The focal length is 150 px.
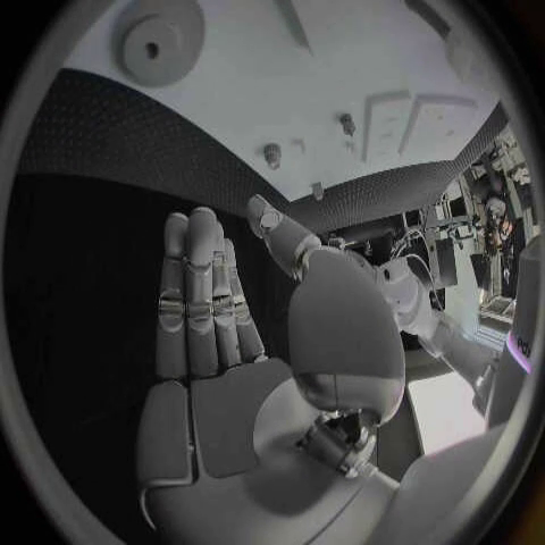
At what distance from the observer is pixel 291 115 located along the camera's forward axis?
12.5cm

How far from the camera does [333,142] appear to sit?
0.16 meters

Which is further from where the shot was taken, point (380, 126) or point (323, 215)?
point (323, 215)

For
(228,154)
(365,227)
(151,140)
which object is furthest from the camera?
(365,227)

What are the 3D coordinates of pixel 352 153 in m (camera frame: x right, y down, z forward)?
(0.125, -0.141, 0.181)

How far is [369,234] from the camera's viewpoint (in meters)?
1.29

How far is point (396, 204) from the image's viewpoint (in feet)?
1.34

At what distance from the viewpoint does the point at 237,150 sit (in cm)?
16.3

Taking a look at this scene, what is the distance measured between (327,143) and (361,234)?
1.41 meters

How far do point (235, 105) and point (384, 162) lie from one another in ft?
0.82

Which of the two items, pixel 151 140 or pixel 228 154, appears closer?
pixel 151 140

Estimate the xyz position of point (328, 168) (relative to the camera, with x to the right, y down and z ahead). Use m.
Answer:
(0.101, -0.139, 0.222)

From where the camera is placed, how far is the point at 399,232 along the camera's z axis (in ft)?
3.45

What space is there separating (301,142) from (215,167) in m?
0.12

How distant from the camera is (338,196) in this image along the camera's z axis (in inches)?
13.53

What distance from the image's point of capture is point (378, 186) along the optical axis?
29.1cm

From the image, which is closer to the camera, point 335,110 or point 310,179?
point 335,110

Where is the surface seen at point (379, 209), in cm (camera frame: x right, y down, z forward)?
(40.2, -18.2, 44.9)

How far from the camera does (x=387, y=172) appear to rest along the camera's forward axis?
0.745ft

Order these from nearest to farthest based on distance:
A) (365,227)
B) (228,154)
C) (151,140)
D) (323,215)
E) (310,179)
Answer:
(151,140)
(228,154)
(310,179)
(323,215)
(365,227)

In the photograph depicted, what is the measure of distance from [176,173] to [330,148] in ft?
0.71

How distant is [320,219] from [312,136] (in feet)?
1.27

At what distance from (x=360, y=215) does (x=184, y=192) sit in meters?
0.56
